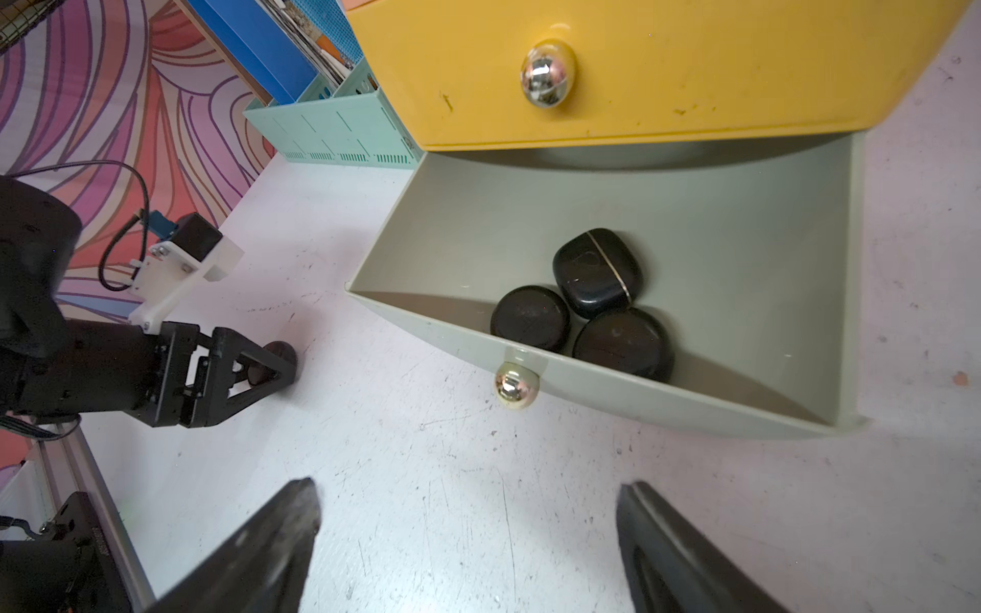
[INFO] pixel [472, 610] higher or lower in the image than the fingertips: Lower
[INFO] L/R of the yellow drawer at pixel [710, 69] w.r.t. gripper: Right
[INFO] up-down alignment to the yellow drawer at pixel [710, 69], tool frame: 10.4 cm up
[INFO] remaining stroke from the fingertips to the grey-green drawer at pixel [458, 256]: 17.5 cm
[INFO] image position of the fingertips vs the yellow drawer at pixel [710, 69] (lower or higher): Lower
